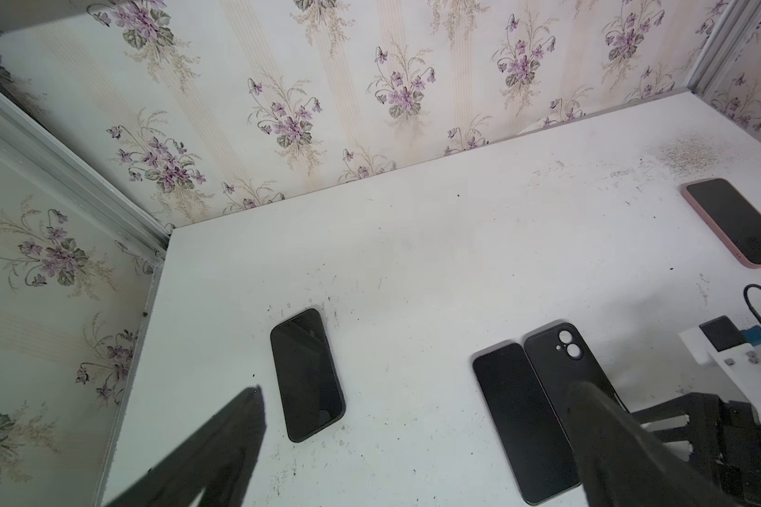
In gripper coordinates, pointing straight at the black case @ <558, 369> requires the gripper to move down.
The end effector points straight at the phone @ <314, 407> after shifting 0.128 meters to the left and 0.282 meters down.
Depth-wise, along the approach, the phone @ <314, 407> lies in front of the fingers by 0.197 meters.
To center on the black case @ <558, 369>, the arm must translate right.
